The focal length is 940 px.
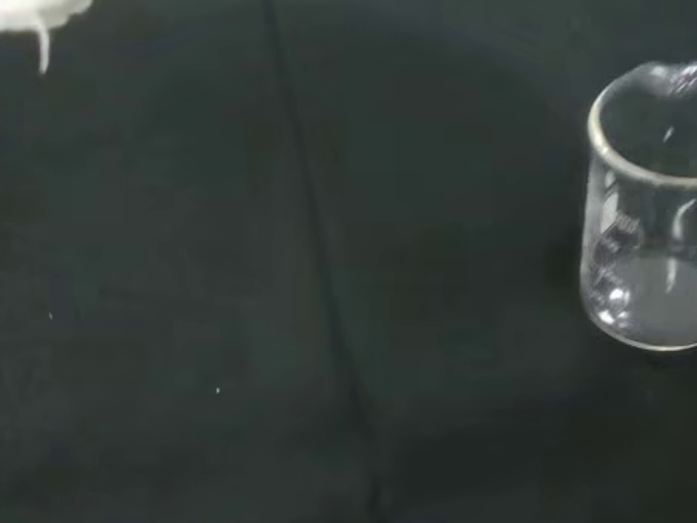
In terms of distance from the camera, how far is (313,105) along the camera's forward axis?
506 millimetres

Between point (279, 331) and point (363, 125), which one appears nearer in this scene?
point (279, 331)

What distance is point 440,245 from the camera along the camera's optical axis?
43.9 cm

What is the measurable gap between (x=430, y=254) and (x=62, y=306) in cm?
17.3

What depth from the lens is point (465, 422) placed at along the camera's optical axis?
1.253 feet

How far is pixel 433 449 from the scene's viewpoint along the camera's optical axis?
0.38 m

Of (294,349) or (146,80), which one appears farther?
(146,80)

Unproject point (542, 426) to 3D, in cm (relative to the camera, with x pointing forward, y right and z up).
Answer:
(37.7, 7.8, -6.7)

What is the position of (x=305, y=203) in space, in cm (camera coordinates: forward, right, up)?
(46.4, -2.1, 2.9)

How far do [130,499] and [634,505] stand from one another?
197mm

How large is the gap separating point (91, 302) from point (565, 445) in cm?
22.4

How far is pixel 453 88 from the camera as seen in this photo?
1.648 ft

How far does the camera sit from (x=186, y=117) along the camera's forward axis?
511mm

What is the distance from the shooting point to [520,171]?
462mm

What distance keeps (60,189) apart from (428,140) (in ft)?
0.62

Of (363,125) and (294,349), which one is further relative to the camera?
(363,125)

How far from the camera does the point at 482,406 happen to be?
386 mm
